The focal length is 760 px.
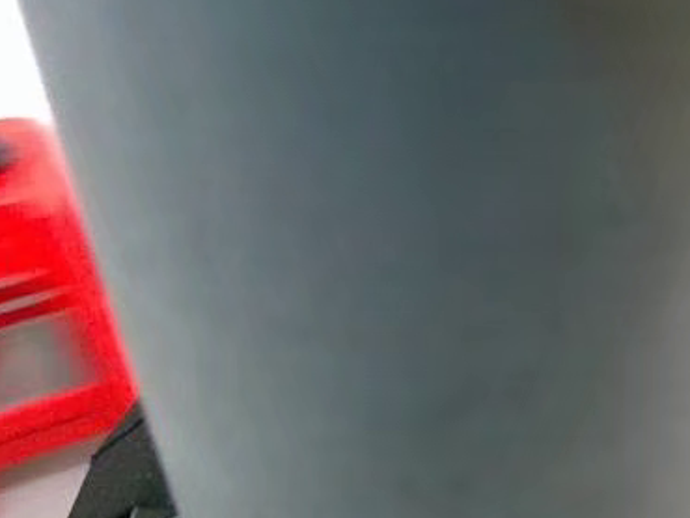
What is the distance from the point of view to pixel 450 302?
0.149ft

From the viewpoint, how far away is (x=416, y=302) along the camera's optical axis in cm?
4.6

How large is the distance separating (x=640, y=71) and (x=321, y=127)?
0.017 meters

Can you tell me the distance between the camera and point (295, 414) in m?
0.052

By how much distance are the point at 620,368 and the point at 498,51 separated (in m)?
0.023

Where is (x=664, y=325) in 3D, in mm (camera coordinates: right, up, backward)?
(20, -4, -47)

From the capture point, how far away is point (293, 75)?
0.039 m

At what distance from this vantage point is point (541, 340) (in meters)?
0.047

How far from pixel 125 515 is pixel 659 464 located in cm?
4.4

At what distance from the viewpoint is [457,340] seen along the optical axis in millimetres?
47

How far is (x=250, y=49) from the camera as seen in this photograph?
1.55 inches

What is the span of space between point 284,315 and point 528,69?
0.021 metres

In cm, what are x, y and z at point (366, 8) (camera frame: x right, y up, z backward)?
(0.1, 1.3, -3.7)

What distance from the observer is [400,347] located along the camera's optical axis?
0.048 metres

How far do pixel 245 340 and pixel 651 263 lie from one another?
0.026 meters

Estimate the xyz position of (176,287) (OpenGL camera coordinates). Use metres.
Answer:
(-0.011, -0.002, -0.050)

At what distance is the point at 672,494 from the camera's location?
56 mm
